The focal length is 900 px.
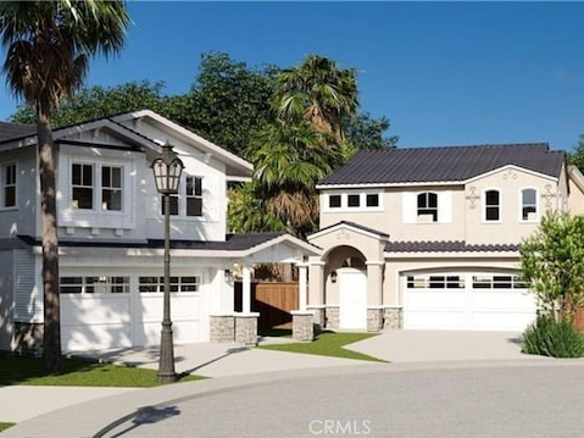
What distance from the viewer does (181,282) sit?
2688cm

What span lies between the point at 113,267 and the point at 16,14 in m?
9.07

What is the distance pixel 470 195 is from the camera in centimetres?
3300

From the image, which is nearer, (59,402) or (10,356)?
(59,402)

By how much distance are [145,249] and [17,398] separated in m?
9.18

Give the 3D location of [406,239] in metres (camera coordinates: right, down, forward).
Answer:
(4.41, 0.80, 34.38)

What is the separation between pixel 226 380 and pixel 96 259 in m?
7.42

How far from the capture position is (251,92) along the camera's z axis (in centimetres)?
6462

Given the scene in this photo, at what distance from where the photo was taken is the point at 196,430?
13.2 m

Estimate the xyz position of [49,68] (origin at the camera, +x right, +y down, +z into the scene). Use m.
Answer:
(-5.03, -3.11, 18.76)

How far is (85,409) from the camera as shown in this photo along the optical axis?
14.4m

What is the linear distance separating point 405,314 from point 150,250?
40.2ft

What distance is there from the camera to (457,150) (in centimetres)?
3709

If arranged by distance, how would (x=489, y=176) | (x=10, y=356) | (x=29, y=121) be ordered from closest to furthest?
(x=10, y=356)
(x=489, y=176)
(x=29, y=121)

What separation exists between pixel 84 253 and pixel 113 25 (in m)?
6.91

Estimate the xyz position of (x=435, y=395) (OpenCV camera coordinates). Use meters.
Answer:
(2.66, 3.27, 16.50)

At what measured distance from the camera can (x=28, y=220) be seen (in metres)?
23.9

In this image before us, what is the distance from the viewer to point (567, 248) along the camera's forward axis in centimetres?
2334

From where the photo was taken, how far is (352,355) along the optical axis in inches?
923

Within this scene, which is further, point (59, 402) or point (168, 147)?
point (168, 147)

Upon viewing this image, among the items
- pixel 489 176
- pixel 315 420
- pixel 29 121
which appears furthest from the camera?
pixel 29 121

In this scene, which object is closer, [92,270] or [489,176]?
[92,270]

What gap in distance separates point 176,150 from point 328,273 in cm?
968
